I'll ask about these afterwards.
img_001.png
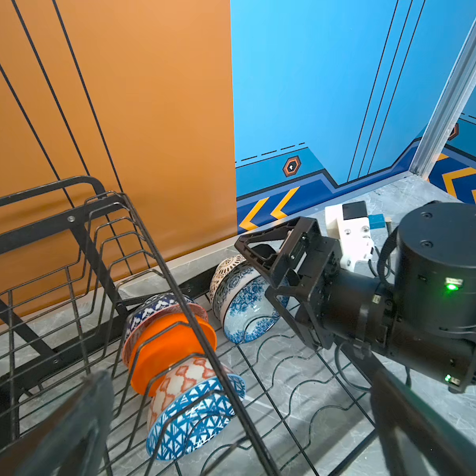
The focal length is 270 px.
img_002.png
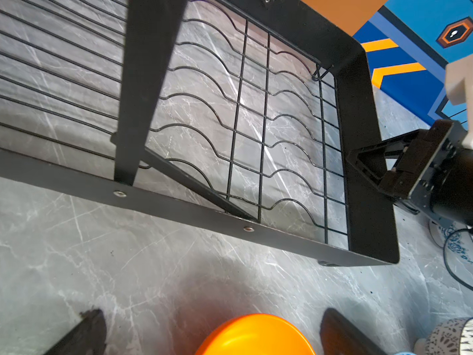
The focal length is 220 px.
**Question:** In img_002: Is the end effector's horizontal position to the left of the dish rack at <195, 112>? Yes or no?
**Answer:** No.

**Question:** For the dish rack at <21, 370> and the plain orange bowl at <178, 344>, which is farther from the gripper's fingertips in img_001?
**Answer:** dish rack

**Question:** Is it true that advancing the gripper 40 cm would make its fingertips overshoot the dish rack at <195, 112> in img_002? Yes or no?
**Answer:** Yes.

